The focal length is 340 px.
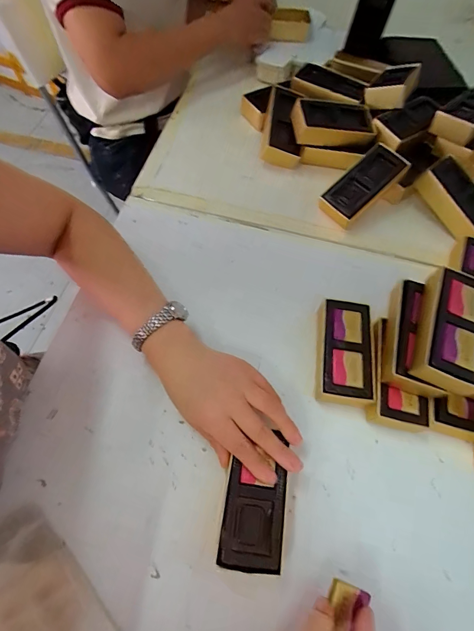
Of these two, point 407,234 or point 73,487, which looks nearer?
point 73,487

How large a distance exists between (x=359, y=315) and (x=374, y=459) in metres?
0.154

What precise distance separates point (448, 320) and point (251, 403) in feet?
0.660

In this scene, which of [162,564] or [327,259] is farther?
[327,259]

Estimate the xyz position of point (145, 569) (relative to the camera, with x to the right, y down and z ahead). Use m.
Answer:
(-0.079, 0.220, 0.294)

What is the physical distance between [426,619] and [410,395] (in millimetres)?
191

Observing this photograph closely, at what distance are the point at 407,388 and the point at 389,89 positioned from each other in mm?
449

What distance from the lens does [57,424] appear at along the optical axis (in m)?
0.344

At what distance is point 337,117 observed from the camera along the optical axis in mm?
500

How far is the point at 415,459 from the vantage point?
0.348 meters

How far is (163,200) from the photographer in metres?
0.492

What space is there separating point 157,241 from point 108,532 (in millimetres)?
339

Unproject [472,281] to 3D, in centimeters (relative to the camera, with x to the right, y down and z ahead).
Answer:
(23.8, -3.4, 34.3)

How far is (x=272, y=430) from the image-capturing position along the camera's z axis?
0.313 m

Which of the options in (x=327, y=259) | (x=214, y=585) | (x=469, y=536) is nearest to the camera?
(x=214, y=585)

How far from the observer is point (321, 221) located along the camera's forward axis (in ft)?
1.620

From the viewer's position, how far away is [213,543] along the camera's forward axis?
30.5cm

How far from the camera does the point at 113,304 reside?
0.359 m

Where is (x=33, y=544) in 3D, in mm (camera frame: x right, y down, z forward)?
(-176, 198, 294)

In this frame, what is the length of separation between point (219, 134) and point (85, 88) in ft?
1.117

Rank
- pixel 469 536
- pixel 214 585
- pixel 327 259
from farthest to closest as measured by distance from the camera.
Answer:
pixel 327 259 → pixel 469 536 → pixel 214 585

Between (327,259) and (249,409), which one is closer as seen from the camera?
(249,409)

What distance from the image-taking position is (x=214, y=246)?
46.5 cm
